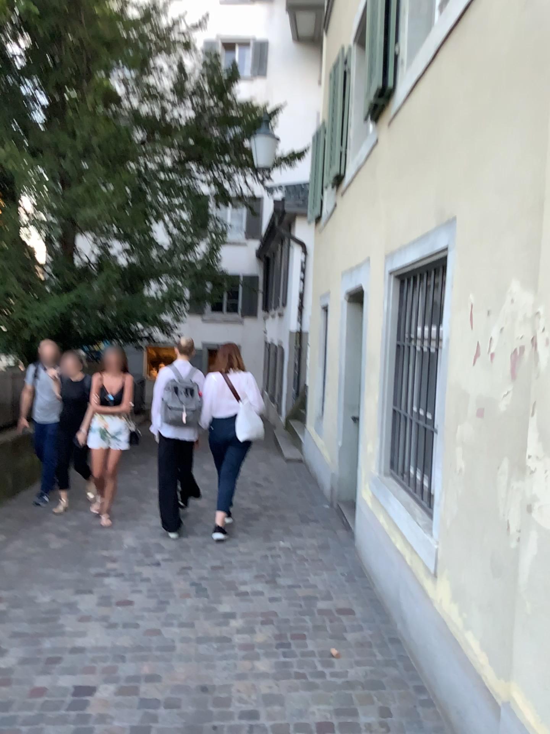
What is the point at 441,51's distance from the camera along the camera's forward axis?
295cm

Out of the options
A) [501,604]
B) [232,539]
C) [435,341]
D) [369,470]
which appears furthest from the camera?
[232,539]

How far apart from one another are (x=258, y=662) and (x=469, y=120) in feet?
8.62

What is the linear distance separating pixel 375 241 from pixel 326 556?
232 cm

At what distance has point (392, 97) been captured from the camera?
12.3 feet

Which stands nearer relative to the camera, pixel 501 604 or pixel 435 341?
pixel 501 604

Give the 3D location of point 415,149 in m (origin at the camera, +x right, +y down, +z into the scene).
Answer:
(0.79, -1.16, 3.37)

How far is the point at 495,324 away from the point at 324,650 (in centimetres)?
186

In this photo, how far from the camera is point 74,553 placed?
444 centimetres

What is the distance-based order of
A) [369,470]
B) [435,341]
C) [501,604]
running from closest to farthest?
[501,604] → [435,341] → [369,470]

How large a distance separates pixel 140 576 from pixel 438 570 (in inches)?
83.3

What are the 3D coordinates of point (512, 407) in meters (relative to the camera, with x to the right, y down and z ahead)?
(0.79, 0.16, 2.02)

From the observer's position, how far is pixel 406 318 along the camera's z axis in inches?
148

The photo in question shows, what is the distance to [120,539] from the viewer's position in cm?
480

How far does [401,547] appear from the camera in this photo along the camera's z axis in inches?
131

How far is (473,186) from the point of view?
2.48m

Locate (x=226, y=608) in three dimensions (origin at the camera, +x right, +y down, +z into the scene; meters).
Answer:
(-0.28, 1.44, 3.51)

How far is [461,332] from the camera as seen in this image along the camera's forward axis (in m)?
2.57

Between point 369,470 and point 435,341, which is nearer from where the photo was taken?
point 435,341

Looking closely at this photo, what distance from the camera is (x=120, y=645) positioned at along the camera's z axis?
121 inches

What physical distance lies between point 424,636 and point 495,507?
1001mm

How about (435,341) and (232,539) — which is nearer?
(435,341)

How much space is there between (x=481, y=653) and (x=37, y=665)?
202 centimetres
